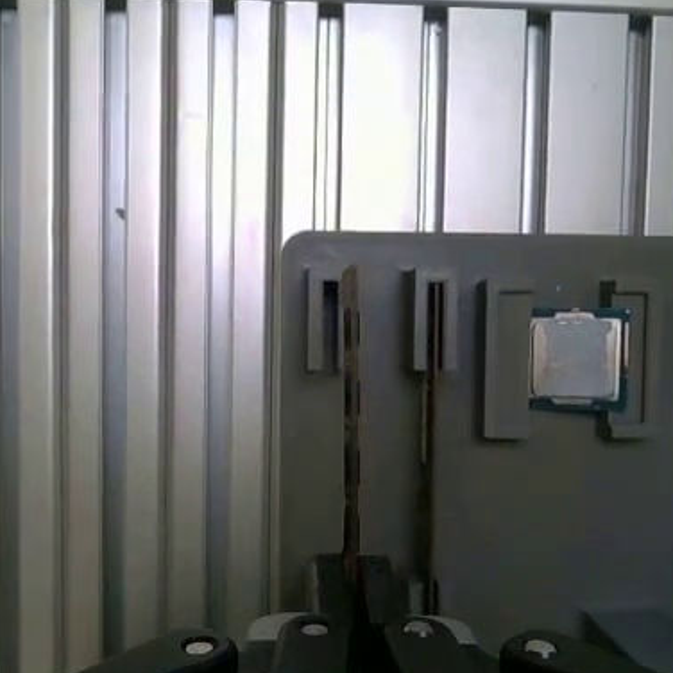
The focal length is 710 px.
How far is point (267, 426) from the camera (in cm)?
26.5
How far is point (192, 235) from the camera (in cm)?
26.1
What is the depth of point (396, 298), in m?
0.26
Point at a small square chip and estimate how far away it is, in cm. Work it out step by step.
Pixel: (579, 346)
Opposite edges: (579, 310), (579, 410)
Apparent span = 410 - 310 = 100 px
True span ≈ 3.7 cm
Distance = focal length · true span / apparent span = 710 · 3.7 / 100 = 26.3 cm
